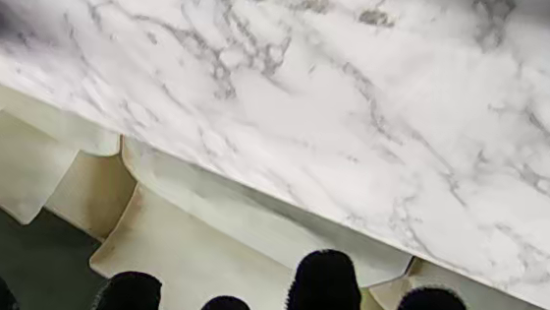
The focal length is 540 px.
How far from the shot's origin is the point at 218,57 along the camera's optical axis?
0.304m

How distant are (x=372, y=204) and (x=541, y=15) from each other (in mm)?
230

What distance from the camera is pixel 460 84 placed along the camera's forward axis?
231mm

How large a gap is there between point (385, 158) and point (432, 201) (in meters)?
0.049

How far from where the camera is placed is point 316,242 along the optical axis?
0.706 m

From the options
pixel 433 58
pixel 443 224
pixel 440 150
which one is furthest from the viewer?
pixel 443 224

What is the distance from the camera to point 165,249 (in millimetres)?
750

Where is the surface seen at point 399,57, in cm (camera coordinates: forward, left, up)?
(23.3, -4.8, 3.8)

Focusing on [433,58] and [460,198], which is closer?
[433,58]

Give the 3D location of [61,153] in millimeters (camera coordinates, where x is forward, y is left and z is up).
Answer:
(793, 331, 4)

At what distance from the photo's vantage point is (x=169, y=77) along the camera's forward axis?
1.189 ft

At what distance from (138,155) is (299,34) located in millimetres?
579

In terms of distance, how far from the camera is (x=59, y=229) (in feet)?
2.457

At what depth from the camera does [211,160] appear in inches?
19.46

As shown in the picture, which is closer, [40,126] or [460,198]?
[460,198]

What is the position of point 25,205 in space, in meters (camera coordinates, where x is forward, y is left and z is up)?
(0.757, 0.377, -0.075)

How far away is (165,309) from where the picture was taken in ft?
2.327

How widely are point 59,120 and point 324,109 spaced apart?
589 mm

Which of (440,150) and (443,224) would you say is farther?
(443,224)

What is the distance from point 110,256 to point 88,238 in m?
0.042

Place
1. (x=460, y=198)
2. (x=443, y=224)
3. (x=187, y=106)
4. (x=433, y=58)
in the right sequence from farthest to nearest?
1. (x=187, y=106)
2. (x=443, y=224)
3. (x=460, y=198)
4. (x=433, y=58)

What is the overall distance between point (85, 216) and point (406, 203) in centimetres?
54.8

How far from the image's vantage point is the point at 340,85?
27.3cm
